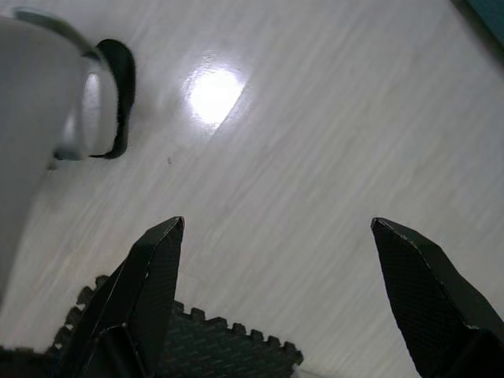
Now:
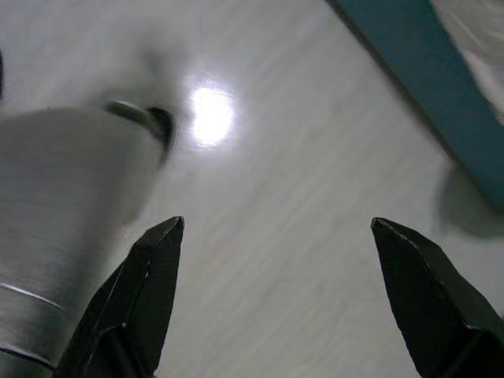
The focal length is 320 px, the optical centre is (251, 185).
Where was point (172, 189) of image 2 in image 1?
[238, 153]
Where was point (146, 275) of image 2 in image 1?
on the gripper
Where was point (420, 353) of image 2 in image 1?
on the gripper
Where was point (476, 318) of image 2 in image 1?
on the gripper
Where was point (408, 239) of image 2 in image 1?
on the gripper
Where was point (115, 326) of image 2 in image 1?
on the gripper
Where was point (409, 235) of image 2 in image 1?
on the gripper
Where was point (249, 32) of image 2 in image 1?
out of view
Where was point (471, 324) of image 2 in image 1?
on the gripper
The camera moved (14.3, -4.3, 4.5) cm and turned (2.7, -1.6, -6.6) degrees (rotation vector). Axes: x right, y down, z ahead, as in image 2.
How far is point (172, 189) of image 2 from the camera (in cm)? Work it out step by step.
In image 1: (238, 153)
Lens distortion: small
Without the rotation = (238, 153) rotated by (-2.7, 1.6, 6.6) degrees = (250, 167)
Parallax in x = 250 − 172 = 78 px
Pixels from centre = 250 − 251 = -1 px
Depth = (focal length × move right − pixels from centre × move ahead) / parallax = (320 × 14.3 − (-1) × 4.5) / 78 = (4576 − (-4.5)) / 78 = 4580.5 / 78 = 58.7 cm
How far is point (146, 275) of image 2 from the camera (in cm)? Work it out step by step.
In image 1: it moves with the camera, so can't triangulate
Depth by eye ≈ 7.6 cm
